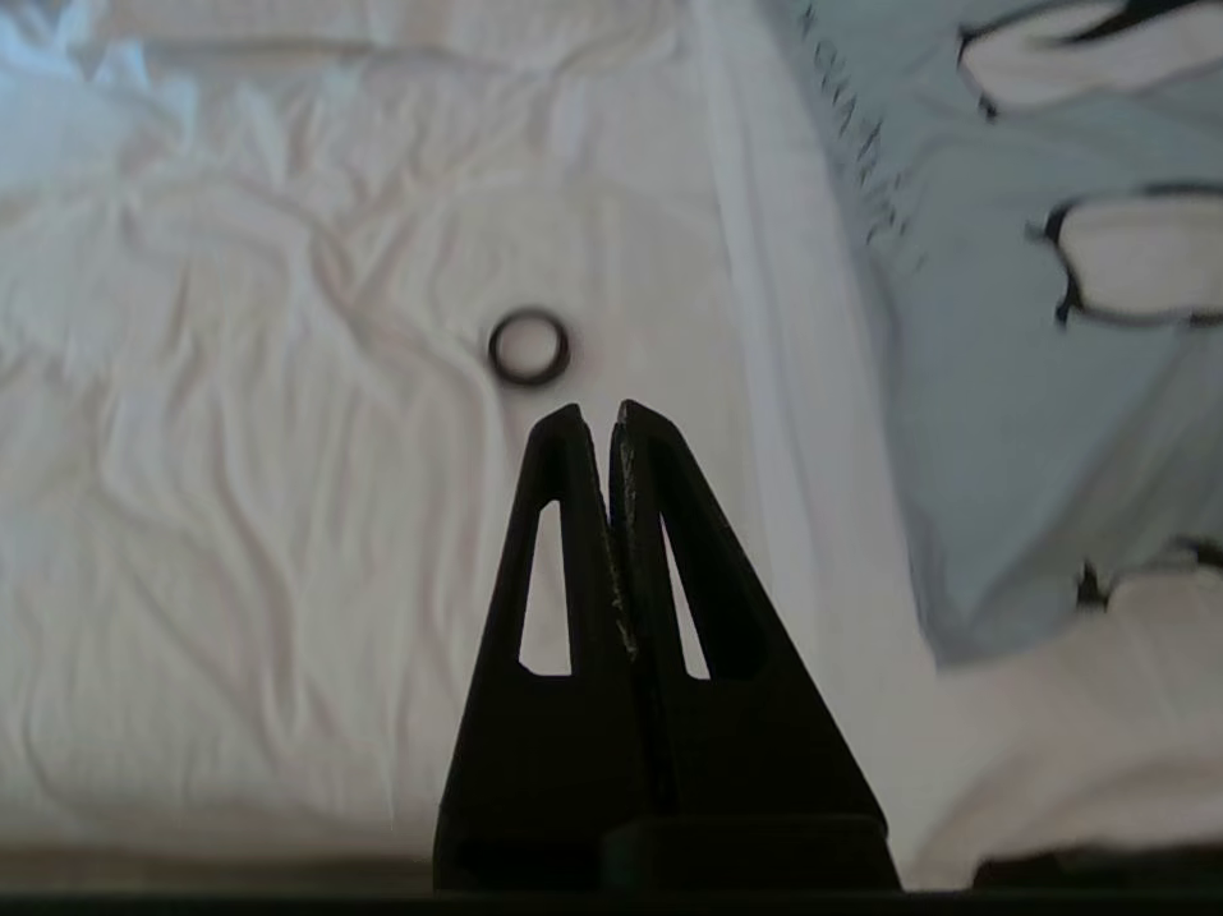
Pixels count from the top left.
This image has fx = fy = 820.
The small black tape roll at (529,314) has a width of 56mm.
The camera is separated from the small black tape roll at (529,314) by 572mm.
The penguin pillow at (1098,148) sits 342mm from the camera.
